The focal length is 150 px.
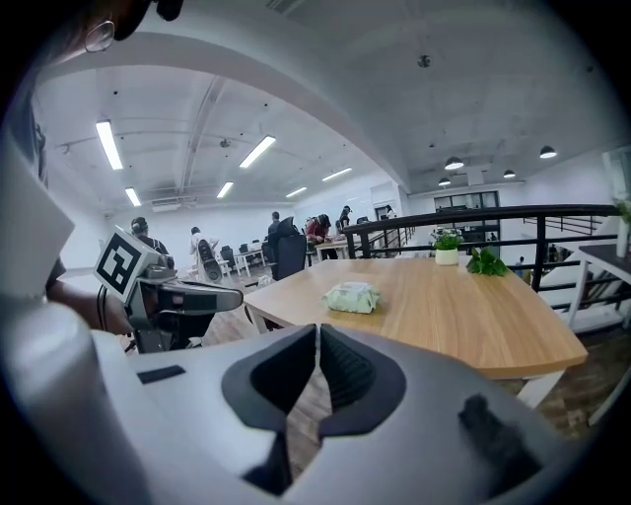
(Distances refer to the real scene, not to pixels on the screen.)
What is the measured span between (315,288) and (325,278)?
132 millimetres

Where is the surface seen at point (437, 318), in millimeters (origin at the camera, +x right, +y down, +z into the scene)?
(315, 175, 316)

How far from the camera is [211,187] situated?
461.9 cm

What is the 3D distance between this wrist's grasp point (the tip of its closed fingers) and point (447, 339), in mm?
347

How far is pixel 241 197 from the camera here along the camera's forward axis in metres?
5.43

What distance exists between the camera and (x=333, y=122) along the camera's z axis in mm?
1327

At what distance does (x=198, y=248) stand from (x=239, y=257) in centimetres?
309.4

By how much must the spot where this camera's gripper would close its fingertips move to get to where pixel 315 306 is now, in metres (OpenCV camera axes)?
(-0.007, 0.147, 0.426)

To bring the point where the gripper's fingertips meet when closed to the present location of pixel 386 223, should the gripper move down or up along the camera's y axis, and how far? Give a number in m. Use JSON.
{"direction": "up", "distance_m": 0.275}

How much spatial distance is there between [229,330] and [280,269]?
125.6 centimetres

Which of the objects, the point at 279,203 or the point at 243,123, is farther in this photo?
the point at 279,203

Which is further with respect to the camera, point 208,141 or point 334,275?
point 208,141

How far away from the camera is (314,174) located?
18.452 ft

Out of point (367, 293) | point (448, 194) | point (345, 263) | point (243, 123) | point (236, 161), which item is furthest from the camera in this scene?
point (448, 194)

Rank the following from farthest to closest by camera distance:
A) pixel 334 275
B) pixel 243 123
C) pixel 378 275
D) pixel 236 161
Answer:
pixel 236 161 > pixel 243 123 > pixel 334 275 > pixel 378 275

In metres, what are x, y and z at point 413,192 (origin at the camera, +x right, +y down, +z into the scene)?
(3.884, -2.434, 5.273)

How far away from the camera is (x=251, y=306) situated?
0.62 metres

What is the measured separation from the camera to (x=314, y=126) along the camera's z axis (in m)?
3.08

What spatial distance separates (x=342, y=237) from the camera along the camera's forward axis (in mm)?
2811

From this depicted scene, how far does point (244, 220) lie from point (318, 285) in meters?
5.97

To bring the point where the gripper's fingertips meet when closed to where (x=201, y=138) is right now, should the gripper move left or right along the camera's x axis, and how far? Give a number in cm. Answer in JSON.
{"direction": "left", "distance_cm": 249.2}

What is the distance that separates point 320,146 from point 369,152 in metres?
2.61

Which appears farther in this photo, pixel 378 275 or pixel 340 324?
pixel 378 275

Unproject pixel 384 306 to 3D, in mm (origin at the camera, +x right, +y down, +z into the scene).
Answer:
(210, 174, 443)

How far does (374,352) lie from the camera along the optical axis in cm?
6.1

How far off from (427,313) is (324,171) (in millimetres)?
6055

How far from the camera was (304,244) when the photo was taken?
1239 millimetres
